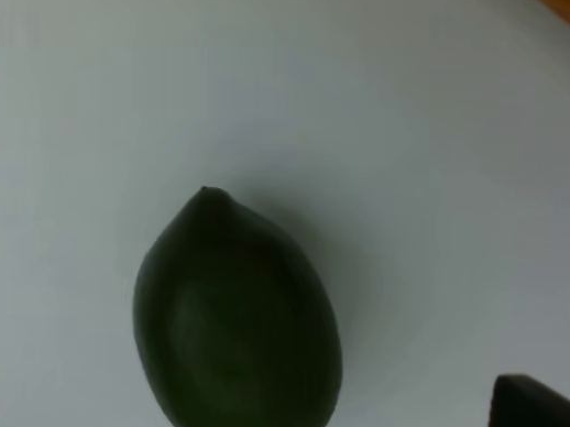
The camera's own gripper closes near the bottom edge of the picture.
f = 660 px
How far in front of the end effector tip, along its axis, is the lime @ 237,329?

5.2 centimeters

